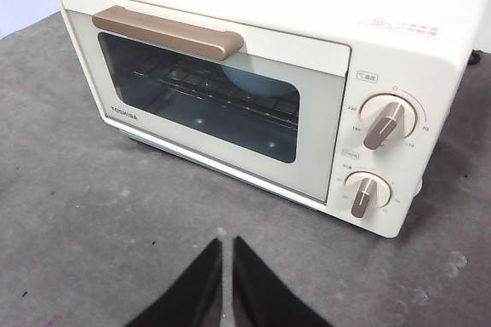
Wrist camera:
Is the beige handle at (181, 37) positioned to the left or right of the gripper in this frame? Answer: Easy: left.
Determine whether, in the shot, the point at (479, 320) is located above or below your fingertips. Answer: In the shot, the point at (479, 320) is below the fingertips.
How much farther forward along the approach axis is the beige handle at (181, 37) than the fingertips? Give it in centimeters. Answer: Something like 19.5 cm.
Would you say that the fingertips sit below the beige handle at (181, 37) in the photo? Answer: Yes.
